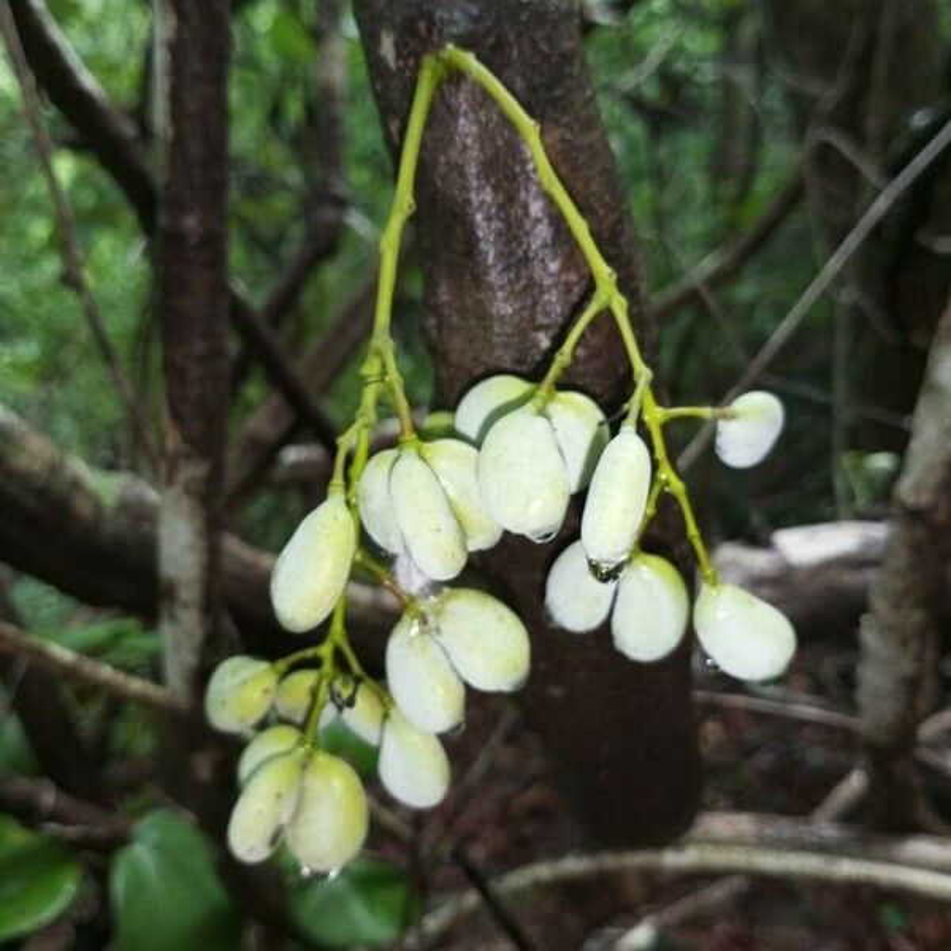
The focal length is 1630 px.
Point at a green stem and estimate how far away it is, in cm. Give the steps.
Location: (596, 270)
Edges: (454, 46), (715, 579)
Apparent span = √((715 - 454)² + (579 - 46)²) = 593 px
Actual span ≈ 10.0 cm
Depth = focal length × actual span / apparent span = 1630 × 10.0 / 593 = 27.5 cm
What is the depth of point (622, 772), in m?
0.390
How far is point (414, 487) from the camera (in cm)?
27.8
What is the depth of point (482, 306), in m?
0.314
